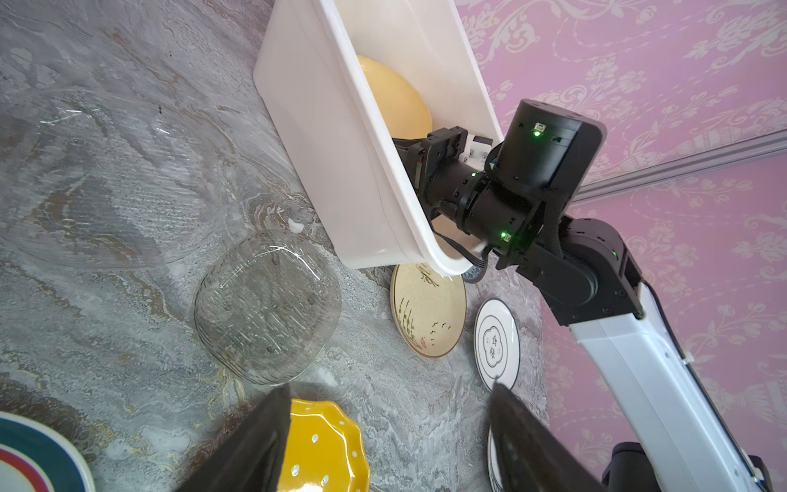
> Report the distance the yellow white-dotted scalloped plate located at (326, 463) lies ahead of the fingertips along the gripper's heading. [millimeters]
Approximately 116 millimeters
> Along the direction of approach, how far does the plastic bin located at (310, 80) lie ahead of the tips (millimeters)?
Approximately 236 millimeters
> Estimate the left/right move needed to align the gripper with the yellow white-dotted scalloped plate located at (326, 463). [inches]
Left: 2.8 inches
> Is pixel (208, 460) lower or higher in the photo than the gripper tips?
Lower
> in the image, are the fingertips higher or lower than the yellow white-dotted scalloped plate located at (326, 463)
Higher
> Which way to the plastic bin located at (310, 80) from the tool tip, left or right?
Left
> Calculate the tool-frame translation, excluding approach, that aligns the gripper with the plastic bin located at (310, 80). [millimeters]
Left: 72 millimeters, then up: 97 millimeters
